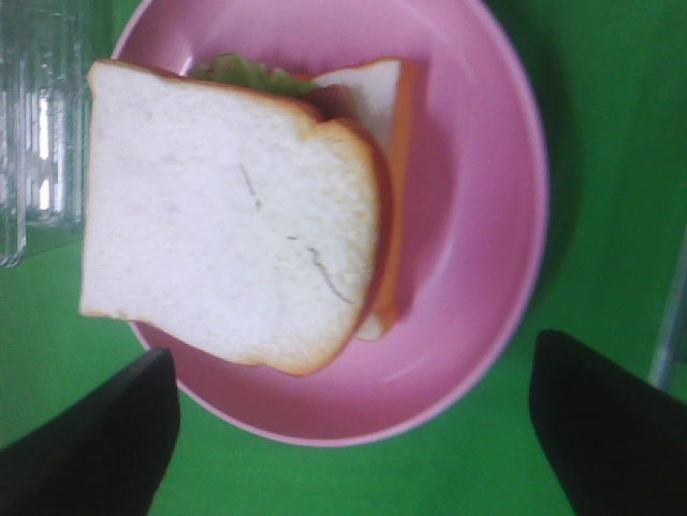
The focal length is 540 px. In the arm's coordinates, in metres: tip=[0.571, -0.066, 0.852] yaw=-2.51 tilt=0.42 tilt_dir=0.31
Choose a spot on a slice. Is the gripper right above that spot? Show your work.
Slice: pixel (234, 231)
Spot straight below the gripper: (442, 257)
Error right in the image ≈ -0.065 m
Error up in the image ≈ 0.015 m
Image right, in the arm's axes = (cos(yaw), sin(yaw)) = (cos(-2.51), sin(-2.51)) = (-0.807, -0.590)
Image up, in the arm's axes = (-sin(yaw), cos(yaw)) = (0.590, -0.807)
Move = error right * image right + error up * image up = -0.065 * (-0.807, -0.590) + 0.015 * (0.590, -0.807) = (0.061, 0.026) m
New position = tip + move = (0.571, -0.066) + (0.061, 0.026) = (0.632, -0.040) m
Length of the move = sqrt(0.061^2 + 0.026^2) = 0.066 m
Lined up (within 0.02 m)? 0.066 >= 0.02, so no
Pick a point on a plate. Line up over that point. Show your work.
Plate: pixel (478, 187)
Spot straight below the gripper: (442, 257)
Error right in the image ≈ 0.012 m
Error up in the image ≈ 0.030 m
Image right, in the arm's axes = (cos(yaw), sin(yaw)) = (cos(-2.51), sin(-2.51)) = (-0.807, -0.590)
Image up, in the arm's axes = (-sin(yaw), cos(yaw)) = (0.590, -0.807)
Move = error right * image right + error up * image up = 0.012 * (-0.807, -0.590) + 0.030 * (0.590, -0.807) = (0.008, -0.031) m
New position = tip + move = (0.571, -0.066) + (0.008, -0.031) = (0.579, -0.097) m
Length of the move = sqrt(0.008^2 + (-0.031)^2) = 0.032 m
Lined up before the move (within 0.02 m)? 0.032 >= 0.02, so no
